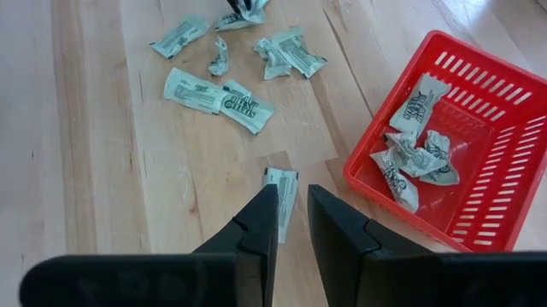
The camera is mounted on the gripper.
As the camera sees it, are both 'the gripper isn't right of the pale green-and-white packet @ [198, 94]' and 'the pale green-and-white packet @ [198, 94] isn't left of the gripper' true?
no
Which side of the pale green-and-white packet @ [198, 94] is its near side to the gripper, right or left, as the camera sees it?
right
